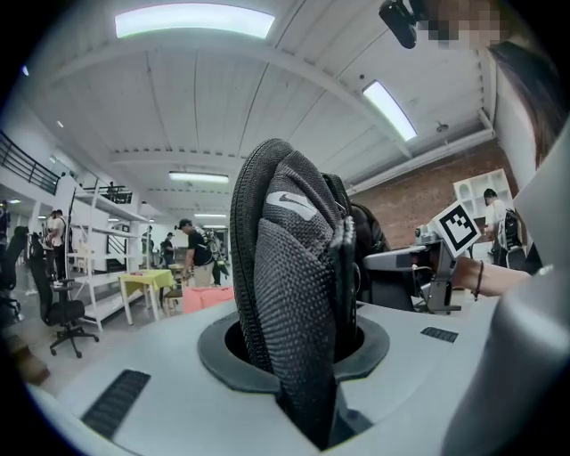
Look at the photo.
Operator: What is the Euclidean distance between the spot at pixel (243, 153) and the spot at pixel (346, 178)?
a: 4.4 feet
b: 3.0 feet
c: 6.5 feet
d: 9.4 feet
Robot: d
Operator: What's the length of the vector from the spot at pixel (320, 114) to the spot at pixel (362, 120)?
a: 2.3 feet
b: 3.9 feet
Robot: a
Operator: Work out how far the spot at pixel (183, 162) is from the camera's viewpoint.
a: 6.6 feet
b: 2.4 feet
c: 1.5 feet
d: 4.0 feet
Robot: a
Operator: Give the depth of the spot at pixel (346, 178) relative to the camera.
a: 11.9 feet
b: 22.6 feet
Robot: a
Operator: What's the z-distance of the spot at pixel (327, 141) from the camera?
a: 4.0 feet
b: 12.8 feet
c: 7.1 feet
d: 23.0 feet
Robot: c
